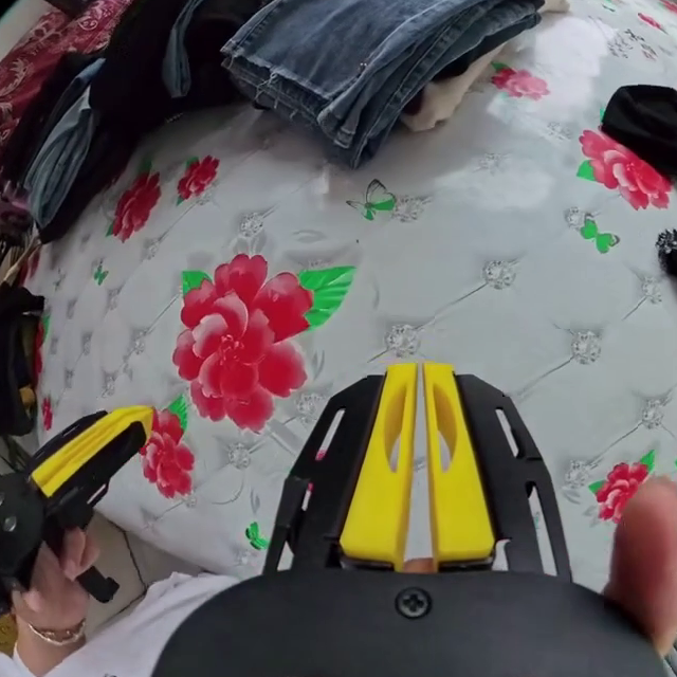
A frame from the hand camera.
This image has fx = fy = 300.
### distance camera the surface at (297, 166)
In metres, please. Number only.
0.41

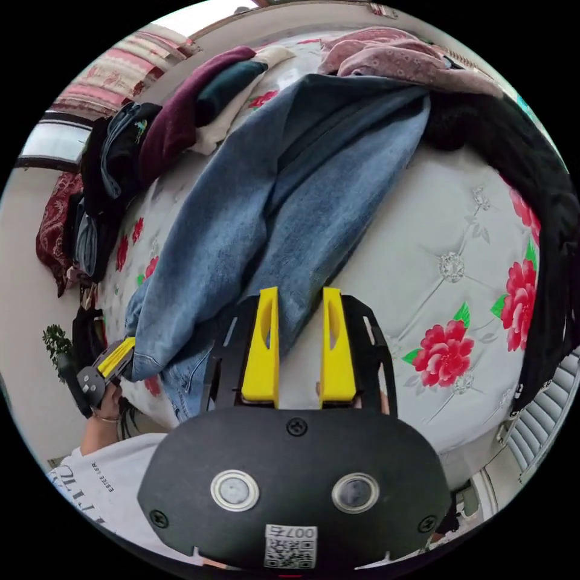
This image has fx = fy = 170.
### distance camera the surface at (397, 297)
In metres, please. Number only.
0.18

